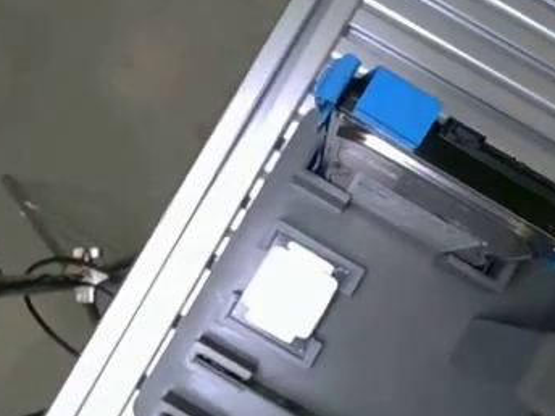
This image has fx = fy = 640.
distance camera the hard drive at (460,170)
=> roughly 21.6cm
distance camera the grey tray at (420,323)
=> roughly 35.6cm
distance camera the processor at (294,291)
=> roughly 34.8cm
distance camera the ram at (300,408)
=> roughly 34.8cm
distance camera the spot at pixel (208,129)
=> roughly 126.8cm
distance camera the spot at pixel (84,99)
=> roughly 129.4cm
